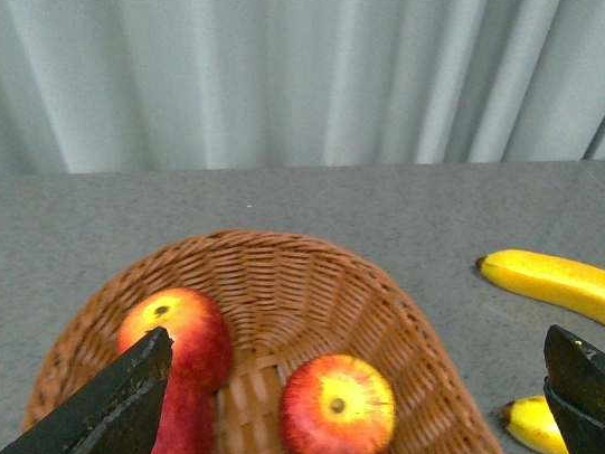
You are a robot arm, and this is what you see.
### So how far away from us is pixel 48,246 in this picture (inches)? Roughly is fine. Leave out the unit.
17

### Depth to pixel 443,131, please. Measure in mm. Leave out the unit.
546

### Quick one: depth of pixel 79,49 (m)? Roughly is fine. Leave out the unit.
0.44

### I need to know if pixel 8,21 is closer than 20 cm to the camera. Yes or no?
no

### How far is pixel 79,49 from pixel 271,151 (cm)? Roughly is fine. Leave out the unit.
23

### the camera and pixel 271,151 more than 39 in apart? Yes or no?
no

